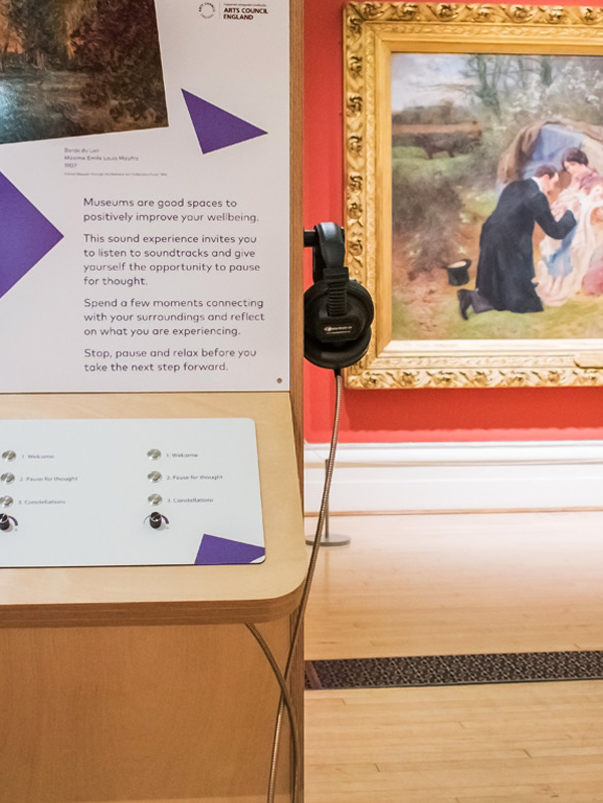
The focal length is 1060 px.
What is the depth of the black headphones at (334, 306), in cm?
190.0
